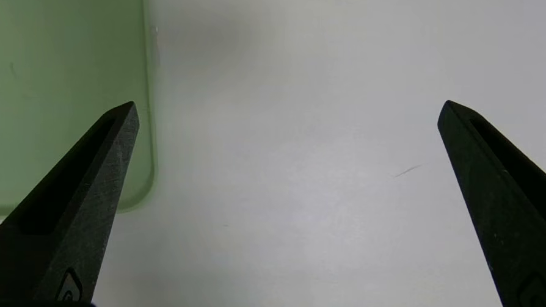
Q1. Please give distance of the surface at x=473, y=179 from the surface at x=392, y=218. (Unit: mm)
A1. 239

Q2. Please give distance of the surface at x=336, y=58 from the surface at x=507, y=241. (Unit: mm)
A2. 240

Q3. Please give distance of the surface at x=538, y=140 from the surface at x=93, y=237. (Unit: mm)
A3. 357

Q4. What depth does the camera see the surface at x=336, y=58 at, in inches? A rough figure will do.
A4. 12

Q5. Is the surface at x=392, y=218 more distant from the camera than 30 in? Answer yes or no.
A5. No.

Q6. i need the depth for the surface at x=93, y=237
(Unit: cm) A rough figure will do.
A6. 9

